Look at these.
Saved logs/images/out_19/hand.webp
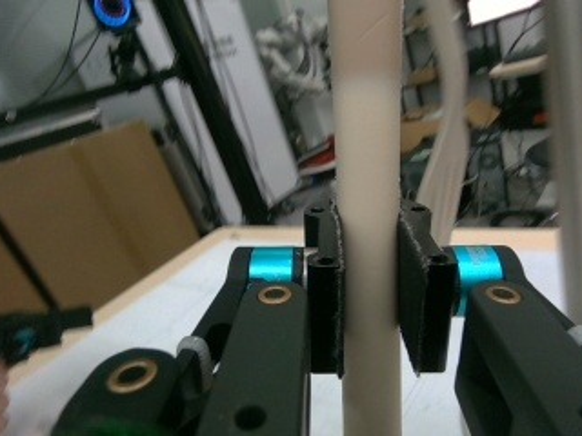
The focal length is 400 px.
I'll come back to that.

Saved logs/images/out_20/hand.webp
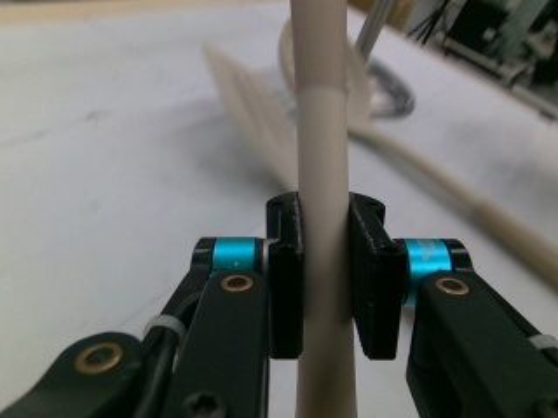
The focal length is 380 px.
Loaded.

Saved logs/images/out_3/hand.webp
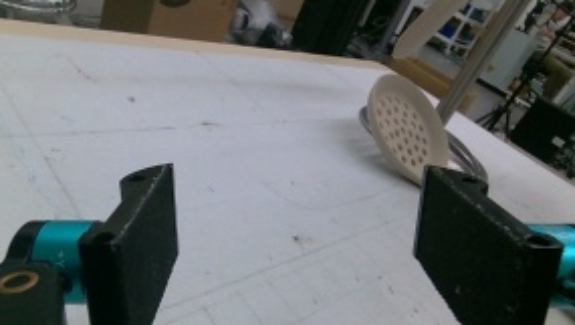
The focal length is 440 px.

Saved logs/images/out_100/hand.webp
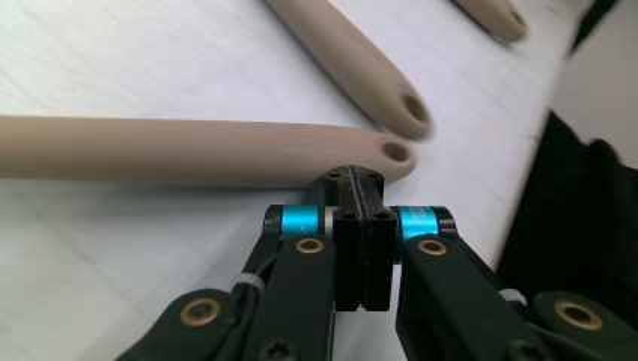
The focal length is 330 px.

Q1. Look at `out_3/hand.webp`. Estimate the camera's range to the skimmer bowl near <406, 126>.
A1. 0.41 metres

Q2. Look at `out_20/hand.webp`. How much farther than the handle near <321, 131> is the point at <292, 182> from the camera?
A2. 0.14 metres

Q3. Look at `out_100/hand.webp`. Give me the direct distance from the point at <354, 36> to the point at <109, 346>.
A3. 0.13 metres

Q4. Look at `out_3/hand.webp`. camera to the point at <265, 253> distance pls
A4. 0.23 metres

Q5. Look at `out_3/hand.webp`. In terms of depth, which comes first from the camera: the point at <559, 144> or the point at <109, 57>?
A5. the point at <109, 57>

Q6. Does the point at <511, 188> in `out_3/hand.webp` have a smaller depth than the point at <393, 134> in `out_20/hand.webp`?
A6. no

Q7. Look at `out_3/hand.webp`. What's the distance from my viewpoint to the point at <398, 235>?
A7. 0.30 metres

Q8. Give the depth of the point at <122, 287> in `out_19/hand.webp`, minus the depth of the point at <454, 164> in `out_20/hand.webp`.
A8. 1.66 metres

